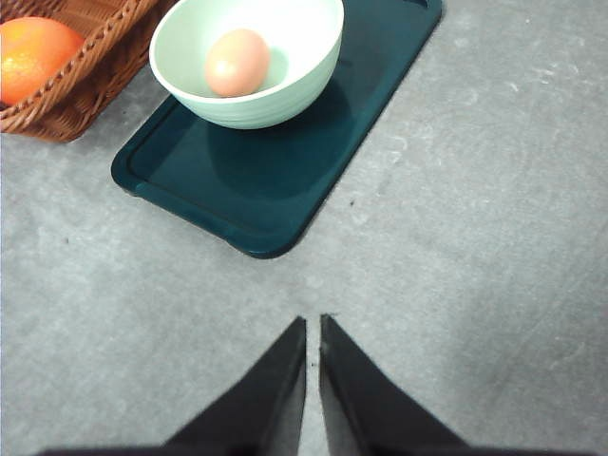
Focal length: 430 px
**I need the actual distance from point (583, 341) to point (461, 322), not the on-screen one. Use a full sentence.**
Point (583, 341) and point (461, 322) are 6.1 cm apart.

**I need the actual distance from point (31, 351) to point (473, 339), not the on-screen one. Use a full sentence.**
Point (31, 351) and point (473, 339) are 26.8 cm apart.

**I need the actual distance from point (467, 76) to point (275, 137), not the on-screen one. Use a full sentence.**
Point (467, 76) and point (275, 137) are 14.9 cm apart.

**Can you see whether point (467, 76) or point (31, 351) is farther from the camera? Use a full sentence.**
Comparing how far point (467, 76) and point (31, 351) are from the camera, the farther is point (467, 76).

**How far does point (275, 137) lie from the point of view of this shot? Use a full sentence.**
Seen from the camera, point (275, 137) lies at a depth of 31.8 cm.

